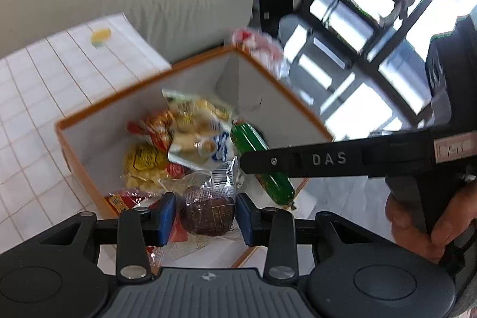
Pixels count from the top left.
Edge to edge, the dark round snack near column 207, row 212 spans 1.2 in.
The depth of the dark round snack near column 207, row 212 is 5.2 in.
